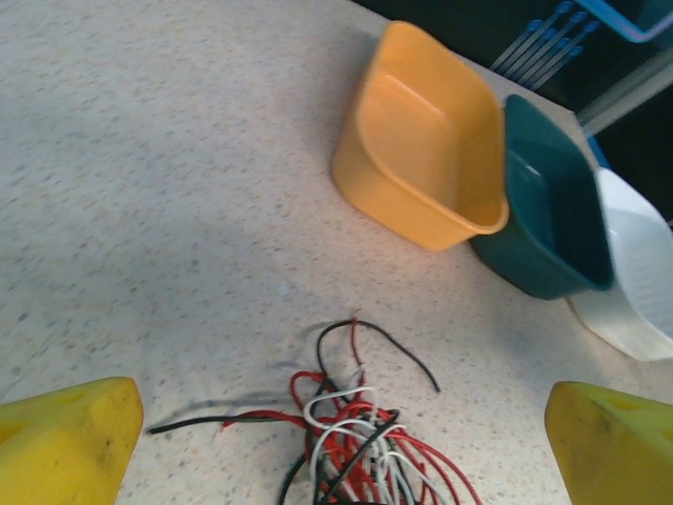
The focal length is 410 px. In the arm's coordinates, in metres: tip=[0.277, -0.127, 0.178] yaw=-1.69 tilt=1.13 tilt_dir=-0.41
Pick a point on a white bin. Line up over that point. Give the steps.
White bin: at (632, 315)
Going straight down, the gripper lands at: (179, 461)
Offset right in the picture ~ 0.409 m
Offset up in the picture ~ 0.154 m
Picture right, in the arm's axes = (cos(yaw), sin(yaw)) = (cos(-1.69), sin(-1.69)) = (-0.119, -0.993)
Picture up, in the arm's axes = (-sin(yaw), cos(yaw)) = (0.993, -0.119)
Move = offset right * picture right + offset up * picture up = 0.409 * (-0.119, -0.993) + 0.154 * (0.993, -0.119) = (0.104, -0.424) m
Target = tip + move = (0.277, -0.127) + (0.104, -0.424) = (0.381, -0.551) m
Length of the move = sqrt(0.104**2 + (-0.424)**2) = 0.437 m
Lined up before moving (within 0.02 m)? 0.437 >= 0.02, so no
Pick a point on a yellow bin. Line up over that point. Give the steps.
Yellow bin: at (419, 157)
Going straight down, the gripper lands at: (179, 461)
Offset right in the picture ~ 0.187 m
Offset up in the picture ~ 0.308 m
Picture right, in the arm's axes = (cos(yaw), sin(yaw)) = (cos(-1.69), sin(-1.69)) = (-0.119, -0.993)
Picture up, in the arm's axes = (-sin(yaw), cos(yaw)) = (0.993, -0.119)
Move = offset right * picture right + offset up * picture up = 0.187 * (-0.119, -0.993) + 0.308 * (0.993, -0.119) = (0.284, -0.222) m
Target = tip + move = (0.277, -0.127) + (0.284, -0.222) = (0.561, -0.349) m
Length of the move = sqrt(0.284**2 + (-0.222)**2) = 0.360 m
Lined up before moving (within 0.02 m)? 0.360 >= 0.02, so no
